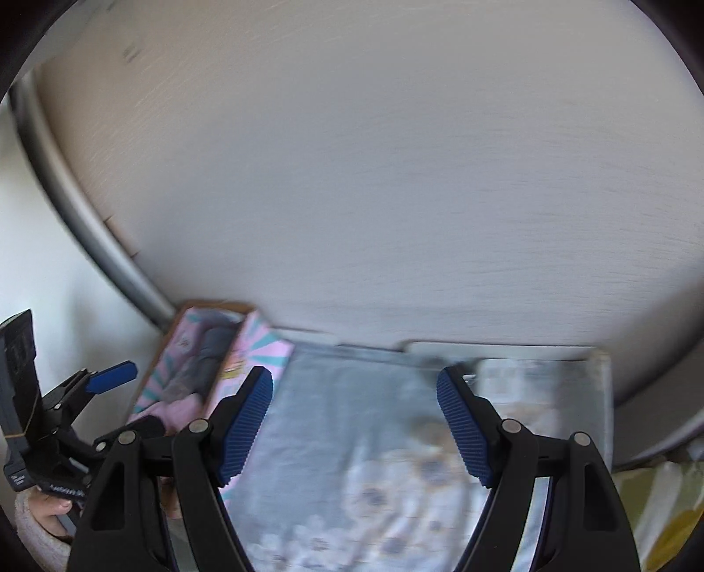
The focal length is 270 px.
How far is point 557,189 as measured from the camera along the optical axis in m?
0.131

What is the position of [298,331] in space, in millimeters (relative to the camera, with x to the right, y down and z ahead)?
(-73, 50, 370)

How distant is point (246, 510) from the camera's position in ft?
0.797

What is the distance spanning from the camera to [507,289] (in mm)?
213

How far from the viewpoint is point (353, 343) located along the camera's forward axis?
14.03 inches

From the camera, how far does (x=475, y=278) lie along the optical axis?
21.7 centimetres

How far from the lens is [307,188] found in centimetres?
19.8

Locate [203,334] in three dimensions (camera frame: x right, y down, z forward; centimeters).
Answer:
(-23.1, 6.0, 37.5)

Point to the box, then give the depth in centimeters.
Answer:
(237, 365), 29.8 centimeters

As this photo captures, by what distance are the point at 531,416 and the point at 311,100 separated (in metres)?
0.352

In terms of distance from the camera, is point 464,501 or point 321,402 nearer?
point 464,501

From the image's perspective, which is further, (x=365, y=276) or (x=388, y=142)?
(x=365, y=276)

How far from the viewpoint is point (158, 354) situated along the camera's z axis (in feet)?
1.025

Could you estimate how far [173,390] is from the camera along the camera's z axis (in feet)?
0.970

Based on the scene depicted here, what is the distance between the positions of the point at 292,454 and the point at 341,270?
8.76 inches

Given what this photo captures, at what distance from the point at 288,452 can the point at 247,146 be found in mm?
323

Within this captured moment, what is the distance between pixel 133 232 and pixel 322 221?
293 mm

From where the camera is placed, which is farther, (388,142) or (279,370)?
(279,370)
